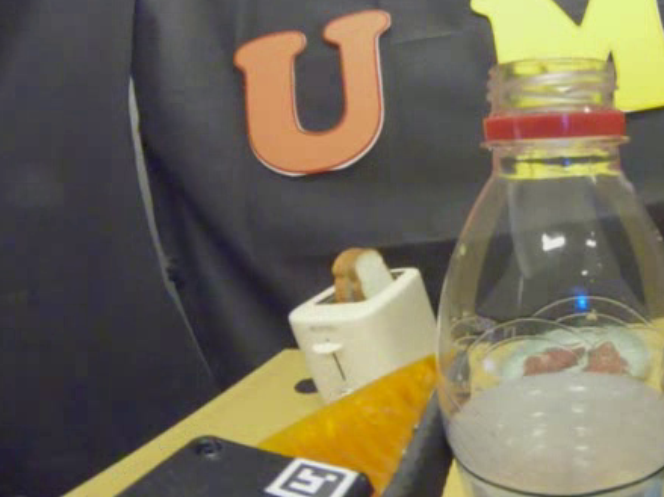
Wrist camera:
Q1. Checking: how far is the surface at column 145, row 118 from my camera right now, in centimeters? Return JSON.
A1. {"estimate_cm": 99.7}

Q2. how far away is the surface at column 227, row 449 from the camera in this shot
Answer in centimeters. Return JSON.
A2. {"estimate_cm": 9.8}

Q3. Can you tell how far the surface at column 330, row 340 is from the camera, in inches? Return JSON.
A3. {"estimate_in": 22.7}

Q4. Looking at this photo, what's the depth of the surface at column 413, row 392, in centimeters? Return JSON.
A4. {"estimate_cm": 13.2}

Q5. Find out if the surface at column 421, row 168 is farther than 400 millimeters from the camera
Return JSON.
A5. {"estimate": true}

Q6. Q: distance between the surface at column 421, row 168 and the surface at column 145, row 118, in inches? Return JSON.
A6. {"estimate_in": 24.6}

